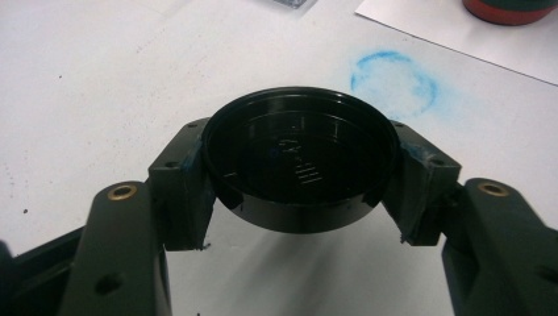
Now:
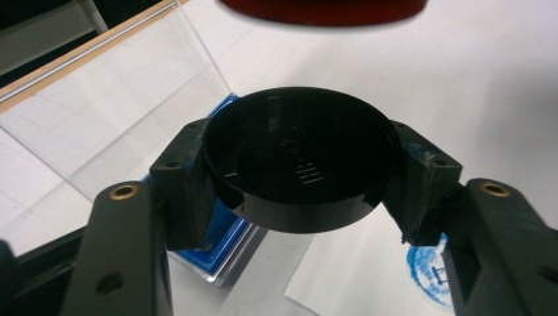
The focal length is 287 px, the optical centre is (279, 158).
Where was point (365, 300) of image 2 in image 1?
[422, 16]
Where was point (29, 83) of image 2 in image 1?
out of view
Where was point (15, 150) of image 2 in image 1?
out of view
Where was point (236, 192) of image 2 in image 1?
on the gripper
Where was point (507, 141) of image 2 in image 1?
out of view
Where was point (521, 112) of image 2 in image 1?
out of view
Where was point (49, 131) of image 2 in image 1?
out of view
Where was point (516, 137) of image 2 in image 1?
out of view
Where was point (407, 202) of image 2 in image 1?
on the gripper
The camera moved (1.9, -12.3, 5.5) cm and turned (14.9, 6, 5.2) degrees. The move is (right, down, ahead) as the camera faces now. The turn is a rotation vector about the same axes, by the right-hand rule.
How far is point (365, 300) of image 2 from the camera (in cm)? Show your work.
Same point in image 1: (422, 16)
Lens distortion: small
Corrected for the turn = (422, 16) rotated by (-14.9, -6, -5.2) degrees = (367, 94)
Shift in y = 94 - 300 = -206 px
Pixels from centre = 94 - 158 = -64 px
Depth = (focal length * move down - pixels from centre * move ahead) / shift = (287 * (-12.3) - (-64) * 5.5) / (-206) = (-3530.1 - (-352)) / (-206) = -3178.1 / (-206) = 15.4 cm
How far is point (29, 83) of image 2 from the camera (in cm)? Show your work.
Same point in image 1: out of view, so can't triangulate
Depth by eye: about 36.6 cm
